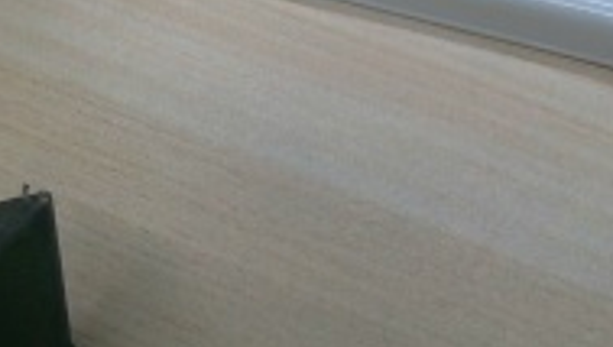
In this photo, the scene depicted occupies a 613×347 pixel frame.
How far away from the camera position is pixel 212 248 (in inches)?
4.10

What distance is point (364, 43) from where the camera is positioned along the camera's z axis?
0.120 metres

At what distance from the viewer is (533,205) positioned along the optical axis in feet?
0.342

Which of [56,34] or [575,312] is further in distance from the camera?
[56,34]

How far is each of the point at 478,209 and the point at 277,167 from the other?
0.031 meters

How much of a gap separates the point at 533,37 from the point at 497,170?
0.024 meters

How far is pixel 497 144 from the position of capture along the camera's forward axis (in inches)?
4.31

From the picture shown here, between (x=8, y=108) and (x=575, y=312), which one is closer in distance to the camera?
(x=575, y=312)

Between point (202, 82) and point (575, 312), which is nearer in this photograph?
point (575, 312)

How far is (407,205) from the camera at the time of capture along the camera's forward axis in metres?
0.105

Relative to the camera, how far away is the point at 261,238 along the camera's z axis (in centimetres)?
10.4

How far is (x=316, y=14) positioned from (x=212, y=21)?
1.8 centimetres

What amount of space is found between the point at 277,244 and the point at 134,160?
2.7cm

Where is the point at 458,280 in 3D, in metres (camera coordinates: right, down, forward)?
(0.022, 0.015, 0.100)

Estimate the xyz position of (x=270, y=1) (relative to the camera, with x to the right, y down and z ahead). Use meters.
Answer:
(-0.006, -0.030, 0.125)

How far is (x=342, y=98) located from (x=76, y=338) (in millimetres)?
54

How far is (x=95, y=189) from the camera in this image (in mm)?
110

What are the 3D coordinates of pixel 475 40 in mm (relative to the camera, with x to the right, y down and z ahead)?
(29, -23, 119)

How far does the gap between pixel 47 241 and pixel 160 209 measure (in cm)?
3.0

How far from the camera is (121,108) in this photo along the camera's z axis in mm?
116

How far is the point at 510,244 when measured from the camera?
0.102 metres
